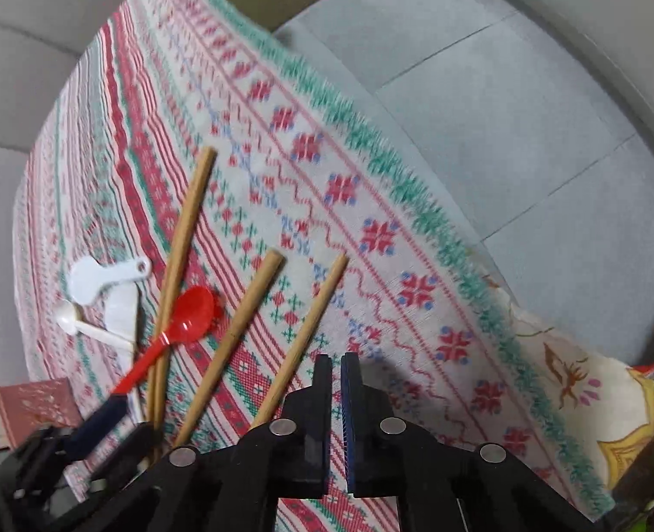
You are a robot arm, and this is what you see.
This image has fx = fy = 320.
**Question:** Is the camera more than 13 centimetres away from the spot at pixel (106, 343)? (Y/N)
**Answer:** Y.

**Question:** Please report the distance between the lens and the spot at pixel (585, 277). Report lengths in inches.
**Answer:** 13.3

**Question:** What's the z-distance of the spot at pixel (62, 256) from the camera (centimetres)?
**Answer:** 27.4

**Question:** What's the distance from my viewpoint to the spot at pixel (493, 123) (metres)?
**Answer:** 0.394

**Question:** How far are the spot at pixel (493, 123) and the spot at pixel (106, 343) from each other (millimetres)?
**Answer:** 539

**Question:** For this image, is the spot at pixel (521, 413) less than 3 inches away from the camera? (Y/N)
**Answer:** N.

